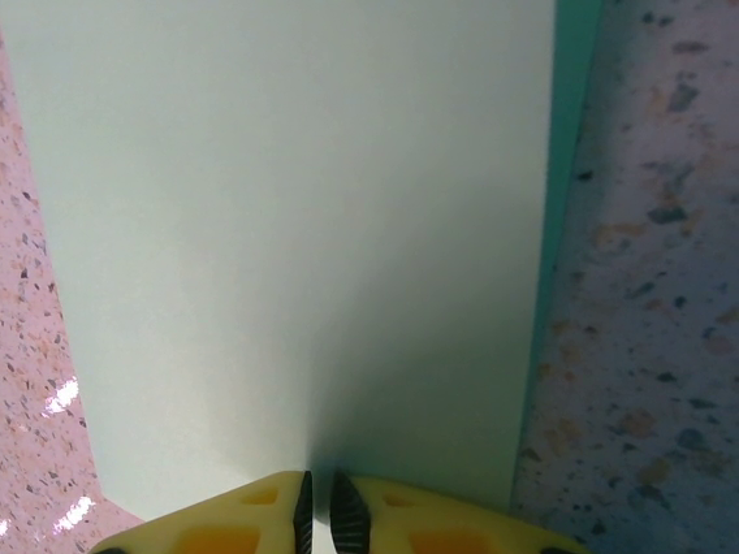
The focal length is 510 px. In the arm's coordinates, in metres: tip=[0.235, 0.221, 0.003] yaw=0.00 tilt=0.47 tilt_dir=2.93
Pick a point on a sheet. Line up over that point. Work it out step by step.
Sheet: at (298, 224)
Going straight down, the gripper lands at: (332, 496)
Offset right in the image ≈ -0.004 m
Offset up in the image ≈ 0.050 m
Image right, in the arm's axes = (cos(yaw), sin(yaw)) = (cos(0.00), sin(0.00)) = (1.000, 0.000)
Image up, in the arm's axes = (-sin(yaw), cos(yaw)) = (0.000, 1.000)
Move = offset right * image right + offset up * image up = -0.004 * (1.000, 0.000) + 0.050 * (0.000, 1.000) = (-0.004, 0.050) m
Target = tip + move = (0.235, 0.221) + (-0.004, 0.050) = (0.231, 0.271) m
Distance to move = sqrt((-0.004)^2 + 0.050^2) = 0.050 m
Lined up before moving (within 0.02 m)? 0.050 >= 0.02, so no
